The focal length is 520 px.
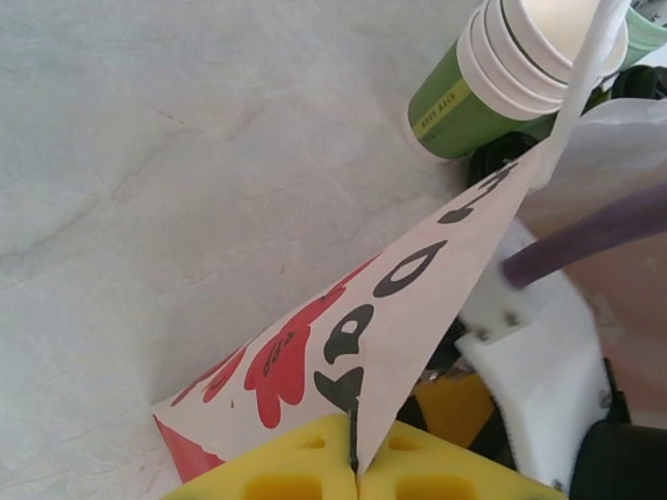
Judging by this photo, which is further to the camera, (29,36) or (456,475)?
(29,36)

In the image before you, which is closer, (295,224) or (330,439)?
(330,439)

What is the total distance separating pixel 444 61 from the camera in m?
0.361

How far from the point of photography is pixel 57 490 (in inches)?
10.81

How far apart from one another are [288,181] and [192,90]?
91 millimetres

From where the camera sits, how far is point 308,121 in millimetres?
395

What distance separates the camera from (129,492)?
28.6 cm

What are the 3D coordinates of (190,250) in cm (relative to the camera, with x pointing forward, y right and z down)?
(33.5, -9.1, 0.0)

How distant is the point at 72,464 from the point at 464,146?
32.8 cm

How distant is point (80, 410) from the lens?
28.8cm

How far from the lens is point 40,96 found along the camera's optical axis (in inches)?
12.84

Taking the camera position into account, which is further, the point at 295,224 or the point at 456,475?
the point at 295,224

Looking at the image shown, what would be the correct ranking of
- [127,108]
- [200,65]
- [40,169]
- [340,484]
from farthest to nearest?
[200,65] > [127,108] > [40,169] > [340,484]

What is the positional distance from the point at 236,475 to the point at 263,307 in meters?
0.274

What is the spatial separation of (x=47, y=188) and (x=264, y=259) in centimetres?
13.6

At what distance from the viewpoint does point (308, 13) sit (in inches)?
16.66

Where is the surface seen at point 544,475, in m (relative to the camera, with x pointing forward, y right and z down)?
(0.130, 0.054, 0.057)

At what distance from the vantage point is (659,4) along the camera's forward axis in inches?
12.85

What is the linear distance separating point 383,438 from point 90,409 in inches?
10.27

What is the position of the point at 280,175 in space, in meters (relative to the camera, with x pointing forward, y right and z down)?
(0.374, -0.037, -0.053)

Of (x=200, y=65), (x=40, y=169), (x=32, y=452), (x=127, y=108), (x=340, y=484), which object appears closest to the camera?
(x=340, y=484)

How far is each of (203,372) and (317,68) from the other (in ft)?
0.807

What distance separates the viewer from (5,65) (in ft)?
1.061
